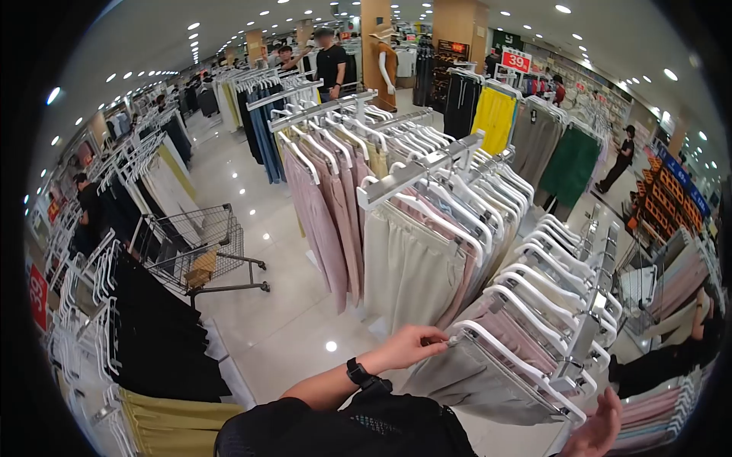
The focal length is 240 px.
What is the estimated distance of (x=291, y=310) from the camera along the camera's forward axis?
169.2cm

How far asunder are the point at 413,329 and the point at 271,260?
1768mm

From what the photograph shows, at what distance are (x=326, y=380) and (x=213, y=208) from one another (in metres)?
1.495

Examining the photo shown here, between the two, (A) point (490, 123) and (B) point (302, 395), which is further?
(A) point (490, 123)

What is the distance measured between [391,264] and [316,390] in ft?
1.509

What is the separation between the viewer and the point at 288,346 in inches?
62.70

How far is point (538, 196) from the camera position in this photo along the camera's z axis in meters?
1.793

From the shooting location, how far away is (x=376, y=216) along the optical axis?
24.73 inches

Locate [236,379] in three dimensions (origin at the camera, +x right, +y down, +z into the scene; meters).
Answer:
(-1.007, 1.005, 1.158)

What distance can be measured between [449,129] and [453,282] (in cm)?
198.4

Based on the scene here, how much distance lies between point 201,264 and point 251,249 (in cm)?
81.0

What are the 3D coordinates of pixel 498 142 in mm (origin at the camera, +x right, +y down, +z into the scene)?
(1008, -791, 1732)

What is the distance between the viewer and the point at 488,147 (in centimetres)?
180.1

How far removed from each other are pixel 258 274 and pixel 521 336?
1.899 meters

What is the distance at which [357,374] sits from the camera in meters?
0.389

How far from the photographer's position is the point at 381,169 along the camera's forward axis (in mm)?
793

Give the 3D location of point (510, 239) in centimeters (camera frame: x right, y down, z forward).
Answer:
(52.0, 2.2, 84.0)

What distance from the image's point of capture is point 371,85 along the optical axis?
2.551m

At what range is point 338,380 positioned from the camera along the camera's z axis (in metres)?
0.371
